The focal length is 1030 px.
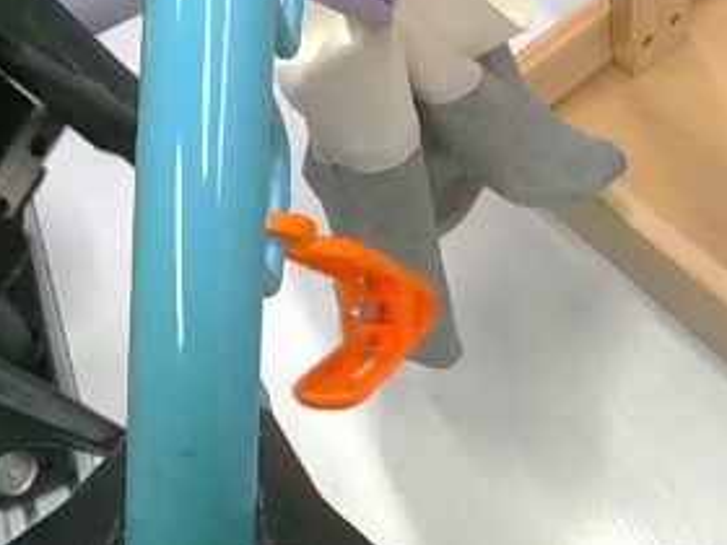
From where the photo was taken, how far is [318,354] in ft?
1.966

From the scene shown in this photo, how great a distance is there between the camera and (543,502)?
1.723 feet

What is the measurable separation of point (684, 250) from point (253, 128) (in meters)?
0.457

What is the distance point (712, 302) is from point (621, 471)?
3.69 inches

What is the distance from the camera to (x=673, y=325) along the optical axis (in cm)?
56.0

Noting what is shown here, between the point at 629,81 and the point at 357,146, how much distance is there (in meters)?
0.363

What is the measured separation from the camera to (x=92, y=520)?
0.319 ft

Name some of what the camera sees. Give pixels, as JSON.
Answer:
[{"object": "blue hanger", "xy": [214, 136]}]

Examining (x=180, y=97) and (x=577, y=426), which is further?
(x=577, y=426)

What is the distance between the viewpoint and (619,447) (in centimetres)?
53.2

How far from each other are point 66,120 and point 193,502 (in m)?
0.169

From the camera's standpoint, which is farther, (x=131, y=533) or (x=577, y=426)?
(x=577, y=426)

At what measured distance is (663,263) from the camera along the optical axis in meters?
0.532

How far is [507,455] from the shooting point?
0.542 metres

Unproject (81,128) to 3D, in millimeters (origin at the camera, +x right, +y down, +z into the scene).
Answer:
(-66, -34, 236)

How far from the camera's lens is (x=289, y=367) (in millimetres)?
597

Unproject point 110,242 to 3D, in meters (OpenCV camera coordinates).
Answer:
(-0.172, -0.020, 0.681)

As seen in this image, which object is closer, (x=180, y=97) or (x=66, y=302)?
(x=180, y=97)
